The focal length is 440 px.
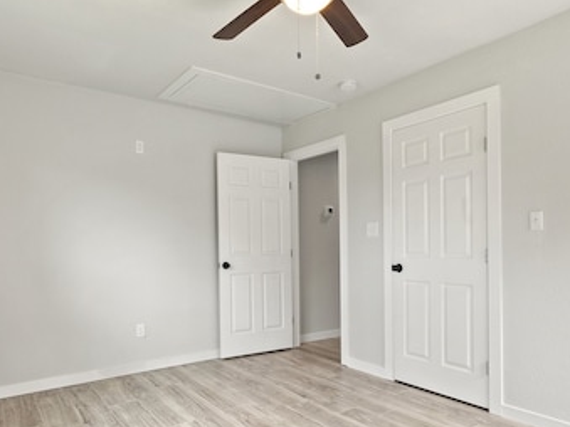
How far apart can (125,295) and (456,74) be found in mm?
3180

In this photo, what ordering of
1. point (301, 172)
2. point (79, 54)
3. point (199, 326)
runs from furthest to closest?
point (301, 172)
point (199, 326)
point (79, 54)

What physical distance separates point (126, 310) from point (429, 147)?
2.85 m

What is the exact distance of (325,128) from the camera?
14.1 ft

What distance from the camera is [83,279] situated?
143 inches

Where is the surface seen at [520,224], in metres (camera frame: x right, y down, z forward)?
(1.47, 0.08, 2.65)

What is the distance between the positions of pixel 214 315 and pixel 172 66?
2291 mm

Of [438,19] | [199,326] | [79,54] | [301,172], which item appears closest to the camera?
[438,19]

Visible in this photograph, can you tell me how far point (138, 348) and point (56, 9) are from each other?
266cm

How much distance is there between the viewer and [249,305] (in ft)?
14.2

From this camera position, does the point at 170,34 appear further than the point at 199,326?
No

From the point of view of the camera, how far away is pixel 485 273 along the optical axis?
2.83 m

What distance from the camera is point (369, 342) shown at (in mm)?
3711

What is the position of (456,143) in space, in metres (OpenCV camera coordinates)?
(1.21, -0.48, 3.05)

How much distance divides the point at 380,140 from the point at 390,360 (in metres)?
1.83

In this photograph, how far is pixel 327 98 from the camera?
13.0ft

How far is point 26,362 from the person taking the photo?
132 inches

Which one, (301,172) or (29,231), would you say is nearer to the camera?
(29,231)

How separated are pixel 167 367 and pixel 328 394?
5.25 feet

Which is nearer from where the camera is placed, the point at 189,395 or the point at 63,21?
the point at 63,21

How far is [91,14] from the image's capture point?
8.51 ft

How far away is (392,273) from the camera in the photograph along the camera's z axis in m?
3.50

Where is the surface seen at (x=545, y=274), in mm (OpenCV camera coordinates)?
(1554, 373, 2514)
